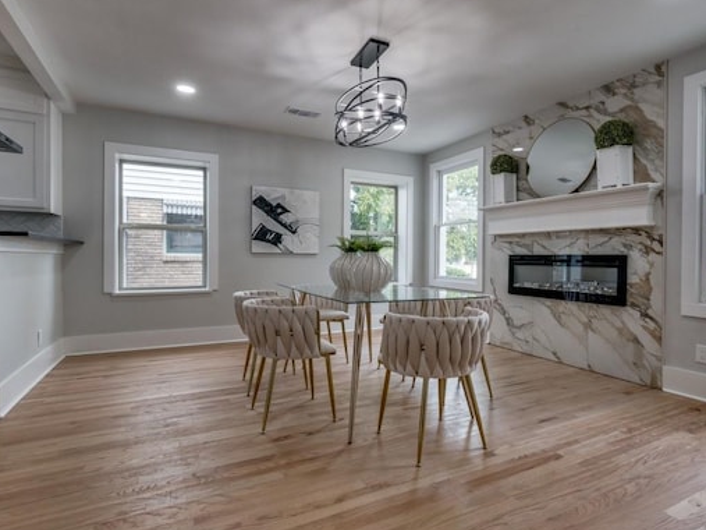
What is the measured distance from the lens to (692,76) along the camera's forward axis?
2.77 metres

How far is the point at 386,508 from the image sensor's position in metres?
1.64

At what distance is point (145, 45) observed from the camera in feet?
10.1

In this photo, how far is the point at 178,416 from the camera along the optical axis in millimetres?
2663

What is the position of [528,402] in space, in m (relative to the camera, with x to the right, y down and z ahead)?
(1.23, 0.96, 2.76)

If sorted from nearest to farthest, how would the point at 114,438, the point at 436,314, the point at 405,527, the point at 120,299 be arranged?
1. the point at 405,527
2. the point at 114,438
3. the point at 436,314
4. the point at 120,299

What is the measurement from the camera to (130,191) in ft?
15.3

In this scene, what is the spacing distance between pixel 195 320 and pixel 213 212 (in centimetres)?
124

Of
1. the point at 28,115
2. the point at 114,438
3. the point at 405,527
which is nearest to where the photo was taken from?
the point at 405,527

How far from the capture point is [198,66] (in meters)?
3.37

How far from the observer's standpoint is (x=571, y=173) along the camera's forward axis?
3.66m

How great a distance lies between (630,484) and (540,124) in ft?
11.2

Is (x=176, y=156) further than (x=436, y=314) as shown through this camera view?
Yes

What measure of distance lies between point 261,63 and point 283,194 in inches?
78.1

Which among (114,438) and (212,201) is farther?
(212,201)

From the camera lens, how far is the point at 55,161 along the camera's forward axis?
4106mm

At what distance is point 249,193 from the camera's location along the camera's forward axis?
5.01m

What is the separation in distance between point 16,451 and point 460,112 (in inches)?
169

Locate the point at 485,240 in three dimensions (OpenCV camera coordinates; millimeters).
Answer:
(1607, -294, 4793)

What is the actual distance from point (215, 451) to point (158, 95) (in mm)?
3362

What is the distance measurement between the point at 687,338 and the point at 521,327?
1.57 metres

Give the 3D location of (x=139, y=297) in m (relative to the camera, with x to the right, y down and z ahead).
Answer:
(-2.26, 0.35, 4.60)

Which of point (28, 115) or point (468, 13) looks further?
point (28, 115)
